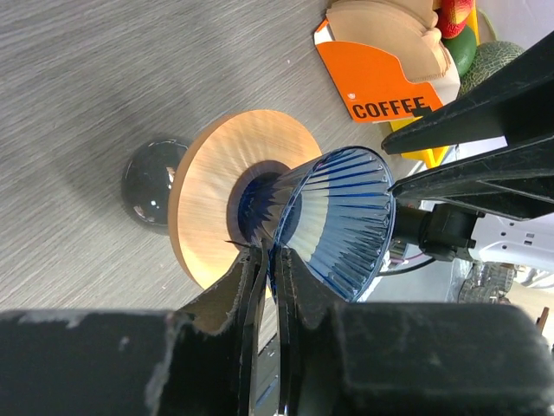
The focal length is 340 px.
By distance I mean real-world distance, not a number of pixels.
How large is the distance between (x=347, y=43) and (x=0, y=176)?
351 mm

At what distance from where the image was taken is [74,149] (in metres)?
0.256

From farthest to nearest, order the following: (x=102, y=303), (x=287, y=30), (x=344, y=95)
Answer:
(x=344, y=95) > (x=287, y=30) > (x=102, y=303)

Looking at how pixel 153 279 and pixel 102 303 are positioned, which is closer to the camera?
pixel 102 303

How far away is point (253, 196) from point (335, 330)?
0.155 m

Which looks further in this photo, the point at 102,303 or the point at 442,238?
the point at 442,238

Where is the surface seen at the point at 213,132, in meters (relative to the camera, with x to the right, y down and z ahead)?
(-0.033, -0.040, 0.176)

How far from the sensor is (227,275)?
104 mm

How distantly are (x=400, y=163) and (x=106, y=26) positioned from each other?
1.626ft

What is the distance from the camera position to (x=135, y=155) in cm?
28.8

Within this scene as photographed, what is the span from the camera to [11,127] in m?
0.228

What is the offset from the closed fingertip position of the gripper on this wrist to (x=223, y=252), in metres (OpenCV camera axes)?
(-0.027, 0.006, 0.044)

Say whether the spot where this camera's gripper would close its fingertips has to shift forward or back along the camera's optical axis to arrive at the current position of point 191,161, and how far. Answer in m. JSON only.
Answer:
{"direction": "forward", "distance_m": 0.021}

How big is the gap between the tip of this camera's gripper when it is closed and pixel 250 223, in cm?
3.7

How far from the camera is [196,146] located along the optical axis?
0.174 meters

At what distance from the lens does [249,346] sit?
6.3 centimetres

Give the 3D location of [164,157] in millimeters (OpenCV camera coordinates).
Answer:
(-102, -47, 305)

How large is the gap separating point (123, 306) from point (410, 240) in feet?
1.486

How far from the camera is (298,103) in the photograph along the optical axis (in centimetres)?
40.8

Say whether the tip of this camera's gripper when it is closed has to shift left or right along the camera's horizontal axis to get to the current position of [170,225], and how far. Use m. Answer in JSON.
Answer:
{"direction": "left", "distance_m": 0.052}

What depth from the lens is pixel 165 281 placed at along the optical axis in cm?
32.8

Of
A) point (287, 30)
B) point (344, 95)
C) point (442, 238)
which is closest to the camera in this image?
point (287, 30)

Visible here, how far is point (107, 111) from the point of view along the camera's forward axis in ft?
0.877

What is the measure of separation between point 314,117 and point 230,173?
0.894ft

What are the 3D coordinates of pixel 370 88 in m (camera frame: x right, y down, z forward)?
(0.114, -0.150, 0.420)

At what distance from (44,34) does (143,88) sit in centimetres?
7.3

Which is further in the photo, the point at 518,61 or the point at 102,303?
the point at 102,303
